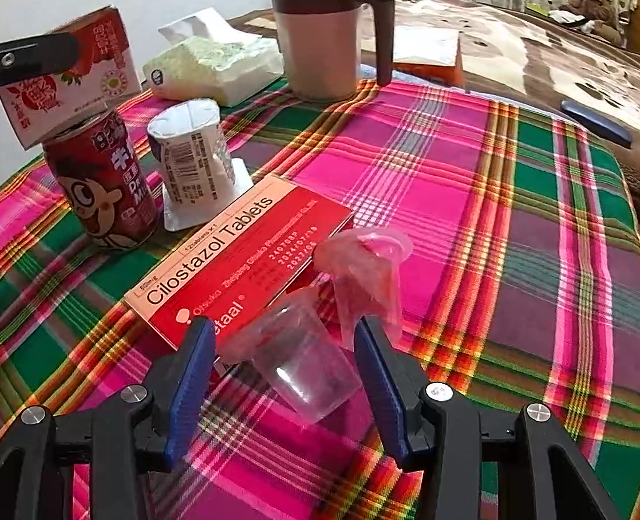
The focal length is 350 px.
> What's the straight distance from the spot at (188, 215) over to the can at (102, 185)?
roughly 5.7 cm
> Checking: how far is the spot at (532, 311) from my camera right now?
roughly 15.1 cm
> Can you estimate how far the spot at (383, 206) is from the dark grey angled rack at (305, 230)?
no dark grey angled rack in this image
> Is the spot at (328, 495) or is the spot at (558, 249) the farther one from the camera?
the spot at (558, 249)
